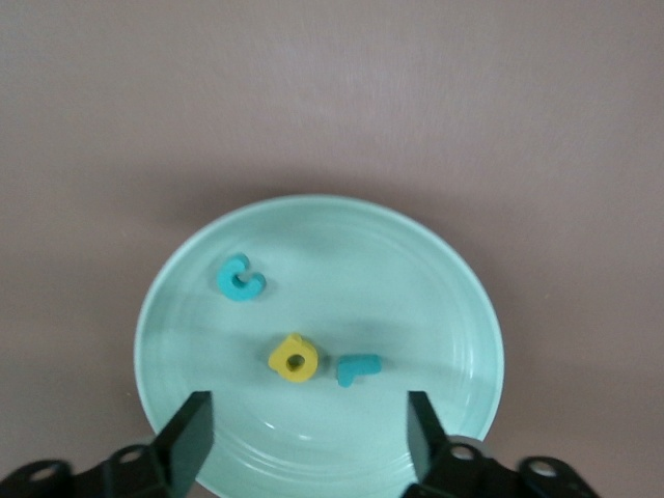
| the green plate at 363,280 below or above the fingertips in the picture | Above. |
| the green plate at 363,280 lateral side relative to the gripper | Right. |
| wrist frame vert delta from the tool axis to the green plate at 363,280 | Up: 4.2 cm. |
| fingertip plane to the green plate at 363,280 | 6.4 cm. |
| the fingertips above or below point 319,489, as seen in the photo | Above. |
